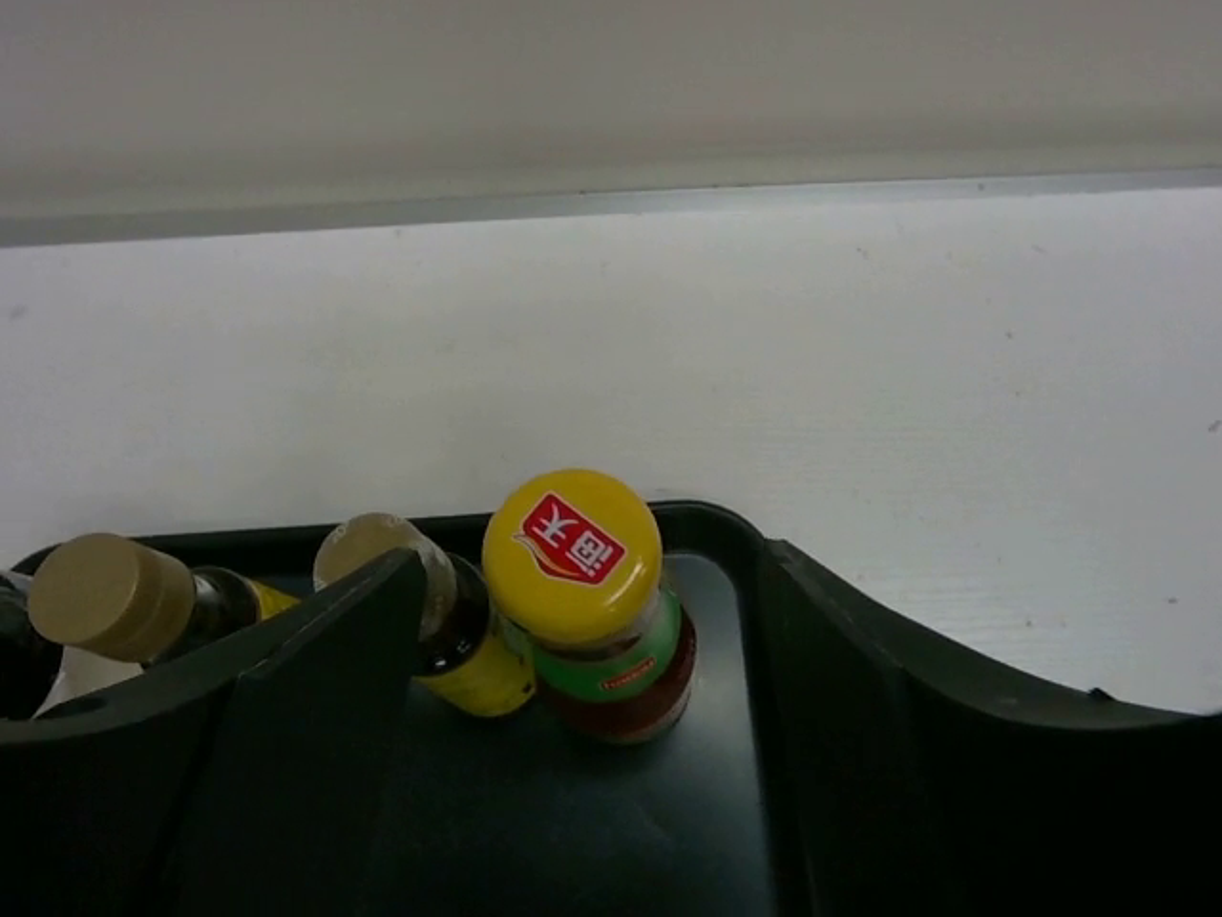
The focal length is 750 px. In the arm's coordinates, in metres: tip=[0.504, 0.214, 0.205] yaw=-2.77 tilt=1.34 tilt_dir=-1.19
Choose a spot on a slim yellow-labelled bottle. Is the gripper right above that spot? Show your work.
Slim yellow-labelled bottle: at (449, 640)
Where the gripper would land: (589, 562)
Gap right in the image ~ -0.047 m
Gap up in the image ~ 0.001 m
Image right, in the arm's axes = (cos(yaw), sin(yaw)) = (cos(-2.77), sin(-2.77)) = (-0.932, -0.363)
Image up, in the arm's axes = (-sin(yaw), cos(yaw)) = (0.363, -0.932)
Move = gap right * image right + gap up * image up = -0.047 * (-0.932, -0.363) + 0.001 * (0.363, -0.932) = (0.044, 0.016) m
Goal = tip + move = (0.504, 0.214) + (0.044, 0.016) = (0.548, 0.230) m
Distance to move = sqrt(0.044**2 + 0.016**2) = 0.047 m
Lined up (within 0.02 m)? 0.047 >= 0.02, so no
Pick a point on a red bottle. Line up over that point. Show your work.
Red bottle: at (610, 669)
Where the gripper would land: (589, 562)
Gap right in the image ~ 0.001 m
Gap up in the image ~ -0.016 m
Image right, in the arm's axes = (cos(yaw), sin(yaw)) = (cos(-2.77), sin(-2.77)) = (-0.932, -0.363)
Image up, in the arm's axes = (-sin(yaw), cos(yaw)) = (0.363, -0.932)
Move = gap right * image right + gap up * image up = 0.001 * (-0.932, -0.363) + (-0.016) * (0.363, -0.932) = (-0.007, 0.015) m
Goal = tip + move = (0.504, 0.214) + (-0.007, 0.015) = (0.497, 0.229) m
Distance to move = sqrt((-0.007)**2 + 0.015**2) = 0.017 m
Lined up before the move (within 0.02 m)? 0.017 < 0.02, so yes
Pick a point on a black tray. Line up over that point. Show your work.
Black tray: at (715, 520)
Where the gripper would land: (589, 562)
Gap right in the image ~ 0.036 m
Gap up in the image ~ 0.071 m
Image right, in the arm's axes = (cos(yaw), sin(yaw)) = (cos(-2.77), sin(-2.77)) = (-0.932, -0.363)
Image up, in the arm's axes = (-sin(yaw), cos(yaw)) = (0.363, -0.932)
Move = gap right * image right + gap up * image up = 0.036 * (-0.932, -0.363) + 0.071 * (0.363, -0.932) = (-0.008, -0.079) m
Goal = tip + move = (0.504, 0.214) + (-0.008, -0.079) = (0.496, 0.135) m
Distance to move = sqrt((-0.008)**2 + (-0.079)**2) = 0.079 m
Lined up before the move (within 0.02 m)? 0.079 >= 0.02, so no
